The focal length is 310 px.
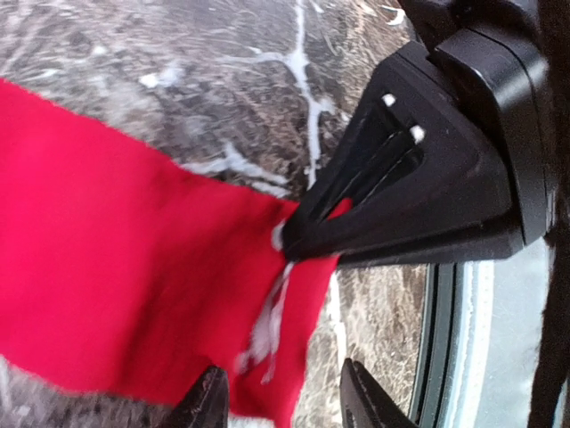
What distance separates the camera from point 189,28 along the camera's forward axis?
11.3cm

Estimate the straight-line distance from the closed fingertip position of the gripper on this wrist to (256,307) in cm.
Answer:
2.7

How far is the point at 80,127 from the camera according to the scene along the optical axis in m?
0.082

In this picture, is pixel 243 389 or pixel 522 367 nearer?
pixel 243 389

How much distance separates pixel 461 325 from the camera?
0.640 ft

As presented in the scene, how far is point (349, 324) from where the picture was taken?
13.6 centimetres

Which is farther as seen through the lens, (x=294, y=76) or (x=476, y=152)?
(x=294, y=76)

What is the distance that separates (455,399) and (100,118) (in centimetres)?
28.3

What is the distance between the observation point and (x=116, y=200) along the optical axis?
0.086 meters

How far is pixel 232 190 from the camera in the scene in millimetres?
111

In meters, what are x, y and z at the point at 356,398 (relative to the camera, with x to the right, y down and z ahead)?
(0.021, 0.048, 0.069)

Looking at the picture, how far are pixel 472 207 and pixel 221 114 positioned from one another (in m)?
0.095

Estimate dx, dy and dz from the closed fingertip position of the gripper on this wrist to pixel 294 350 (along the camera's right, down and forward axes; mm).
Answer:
(4, -1, 17)

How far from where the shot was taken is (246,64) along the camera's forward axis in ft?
0.413

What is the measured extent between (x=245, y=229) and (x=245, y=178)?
0.020 m

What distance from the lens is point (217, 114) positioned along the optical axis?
0.377 feet

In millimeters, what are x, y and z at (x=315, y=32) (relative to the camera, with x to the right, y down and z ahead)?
(22, -106, 155)

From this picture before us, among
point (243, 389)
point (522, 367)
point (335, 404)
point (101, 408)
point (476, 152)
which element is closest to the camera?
point (476, 152)

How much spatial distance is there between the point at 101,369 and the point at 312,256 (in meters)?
0.080

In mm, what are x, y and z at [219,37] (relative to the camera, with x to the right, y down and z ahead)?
(-26, -80, 120)

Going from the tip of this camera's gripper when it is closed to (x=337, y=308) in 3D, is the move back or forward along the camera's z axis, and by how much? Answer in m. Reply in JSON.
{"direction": "forward", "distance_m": 0.043}

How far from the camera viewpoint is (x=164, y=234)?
0.094 metres

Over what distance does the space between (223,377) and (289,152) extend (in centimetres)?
9.3

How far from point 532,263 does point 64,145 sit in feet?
1.720

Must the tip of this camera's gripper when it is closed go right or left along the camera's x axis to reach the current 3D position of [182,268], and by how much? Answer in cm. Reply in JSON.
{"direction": "left", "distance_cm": 3.4}

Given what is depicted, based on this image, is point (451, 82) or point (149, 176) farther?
point (149, 176)

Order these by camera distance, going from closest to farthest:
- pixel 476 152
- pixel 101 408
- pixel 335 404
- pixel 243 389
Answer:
pixel 476 152 < pixel 101 408 < pixel 243 389 < pixel 335 404
